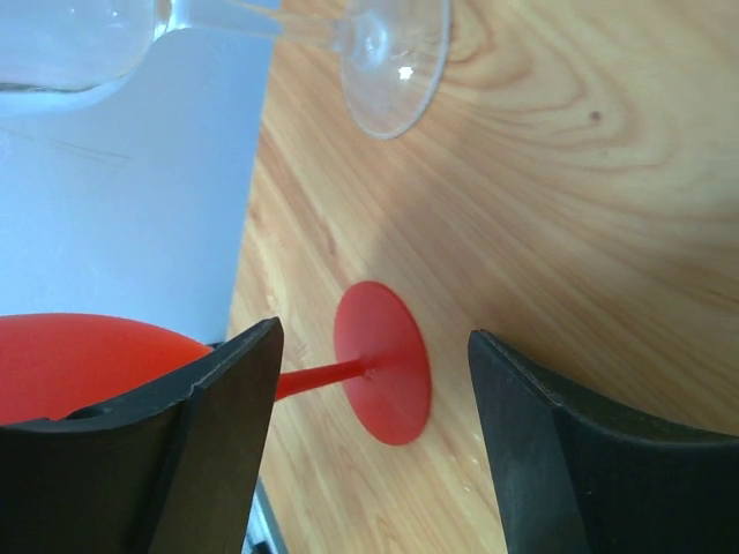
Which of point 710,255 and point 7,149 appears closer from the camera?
point 710,255

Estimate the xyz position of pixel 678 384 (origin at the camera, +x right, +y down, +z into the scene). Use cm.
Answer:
(6.8, 2.3, 10.1)

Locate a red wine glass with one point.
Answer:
(382,365)

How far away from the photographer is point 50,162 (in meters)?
0.299

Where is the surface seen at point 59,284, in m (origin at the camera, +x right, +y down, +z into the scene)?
(-0.261, 0.003, 0.366)

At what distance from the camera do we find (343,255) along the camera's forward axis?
8.70 inches

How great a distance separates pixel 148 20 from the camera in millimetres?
122

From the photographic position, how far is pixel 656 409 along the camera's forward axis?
4.15 inches

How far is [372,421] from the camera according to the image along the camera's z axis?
21.7 cm

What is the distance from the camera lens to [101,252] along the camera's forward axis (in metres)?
0.364

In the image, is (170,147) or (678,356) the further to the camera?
(170,147)

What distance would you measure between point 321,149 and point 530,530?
0.187 metres

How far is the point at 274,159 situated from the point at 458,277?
0.554 feet

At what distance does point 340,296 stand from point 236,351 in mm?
114

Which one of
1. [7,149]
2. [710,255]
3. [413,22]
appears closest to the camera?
[710,255]

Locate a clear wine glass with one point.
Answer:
(386, 58)

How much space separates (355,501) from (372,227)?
0.495ft

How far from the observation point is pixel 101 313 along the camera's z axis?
40.6cm

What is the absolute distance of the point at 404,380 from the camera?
0.189 metres
